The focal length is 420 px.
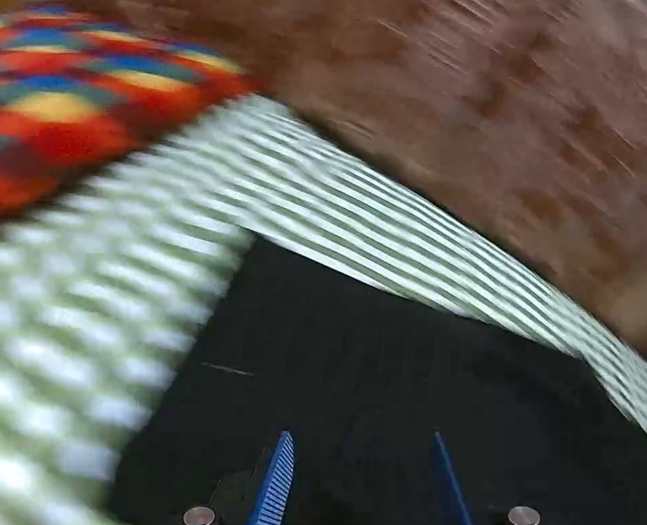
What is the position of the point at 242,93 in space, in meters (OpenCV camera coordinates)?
(-0.098, -0.205, 0.466)

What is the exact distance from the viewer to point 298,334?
0.843 feet

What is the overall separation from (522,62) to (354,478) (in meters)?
0.45

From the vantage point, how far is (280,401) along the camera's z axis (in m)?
0.22

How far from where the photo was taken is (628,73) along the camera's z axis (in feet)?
1.12

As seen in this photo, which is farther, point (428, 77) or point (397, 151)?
point (397, 151)

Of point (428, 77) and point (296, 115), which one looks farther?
point (296, 115)

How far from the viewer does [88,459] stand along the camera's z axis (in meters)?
0.15

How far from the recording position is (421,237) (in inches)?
17.41

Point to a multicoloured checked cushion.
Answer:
(26, 110)

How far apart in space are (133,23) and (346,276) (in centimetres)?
50.5

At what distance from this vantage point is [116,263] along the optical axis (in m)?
0.24

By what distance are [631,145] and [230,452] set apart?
20.18 inches

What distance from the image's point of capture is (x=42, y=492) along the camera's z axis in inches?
4.86

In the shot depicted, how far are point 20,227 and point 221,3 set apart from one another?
0.41 metres

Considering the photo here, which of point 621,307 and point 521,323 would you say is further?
point 621,307

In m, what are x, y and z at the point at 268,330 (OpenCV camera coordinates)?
(-0.034, 0.041, 0.252)

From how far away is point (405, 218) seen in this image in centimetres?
45.9
